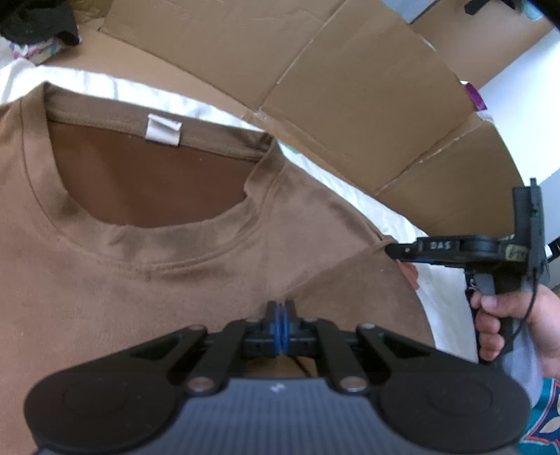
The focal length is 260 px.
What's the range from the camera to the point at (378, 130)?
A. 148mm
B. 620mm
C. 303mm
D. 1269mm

C

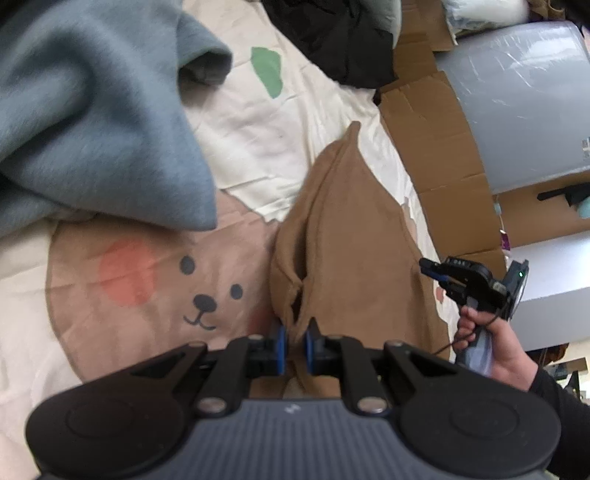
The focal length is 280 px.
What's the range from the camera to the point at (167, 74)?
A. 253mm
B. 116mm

B

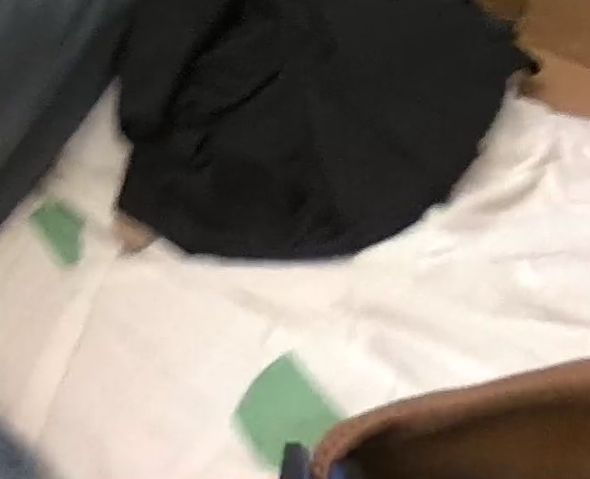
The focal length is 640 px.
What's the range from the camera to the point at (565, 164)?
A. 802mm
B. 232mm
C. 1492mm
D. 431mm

D

